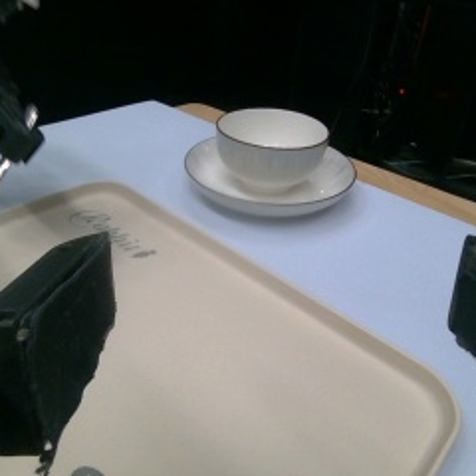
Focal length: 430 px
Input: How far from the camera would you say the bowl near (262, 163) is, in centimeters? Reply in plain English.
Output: Seen from the camera, the bowl near (262, 163) lies at a depth of 40.1 cm.
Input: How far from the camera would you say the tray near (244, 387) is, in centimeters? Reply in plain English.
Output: Seen from the camera, the tray near (244, 387) lies at a depth of 25.9 cm.
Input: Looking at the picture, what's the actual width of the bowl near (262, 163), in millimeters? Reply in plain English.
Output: The bowl near (262, 163) is roughly 100 mm across.
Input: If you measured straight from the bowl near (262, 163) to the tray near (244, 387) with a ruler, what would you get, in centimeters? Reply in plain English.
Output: The bowl near (262, 163) and the tray near (244, 387) are 21.4 cm apart.
